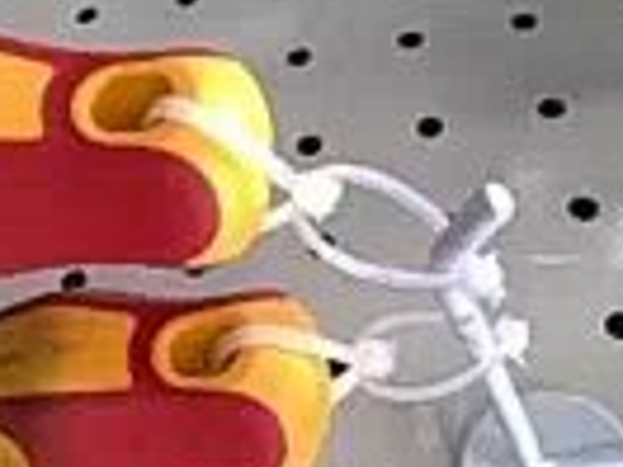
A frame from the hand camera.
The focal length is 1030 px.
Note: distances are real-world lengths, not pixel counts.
Q: how far is it pixel (516, 54) to pixel (276, 412)
Roughly is fine. Say it as you would aloud.
A: six inches
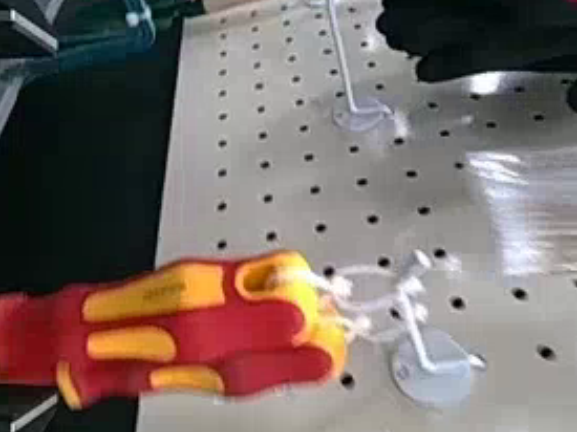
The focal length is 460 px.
Q: how far is it pixel (284, 395) to pixel (185, 112)
Roughly is fine. Say it as you would aloud.
A: nine inches
